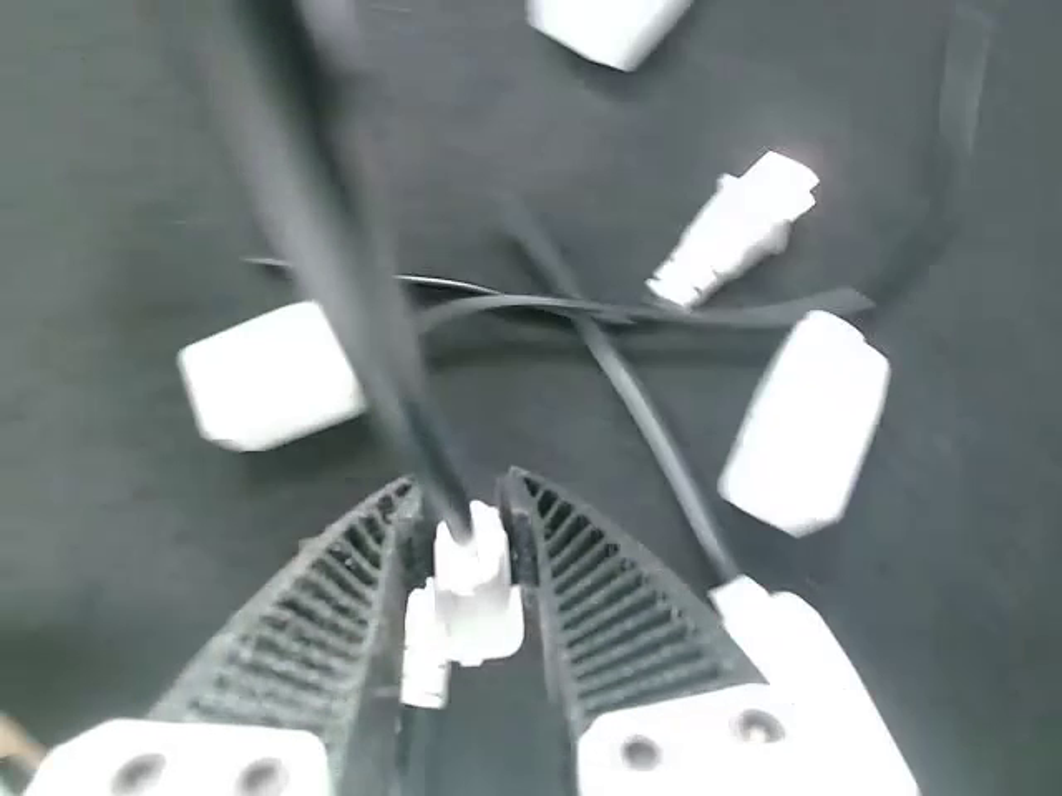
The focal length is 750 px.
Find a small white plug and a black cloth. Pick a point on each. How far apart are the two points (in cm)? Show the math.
Small white plug: at (742, 224), depth ≈ 22.4 cm
Black cloth: at (141, 531), depth ≈ 21.7 cm
Gap in the image plane ≈ 19.6 cm
Depth gap = 22.4 - 21.7 = 0.7 cm
Distance = sqrt(gap in the image plane^2 + depth gap^2) = sqrt(19.6^2 + 0.7^2) = 19.6 cm
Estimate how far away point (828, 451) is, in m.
0.19
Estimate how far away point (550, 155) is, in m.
0.24
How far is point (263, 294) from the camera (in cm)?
23.5
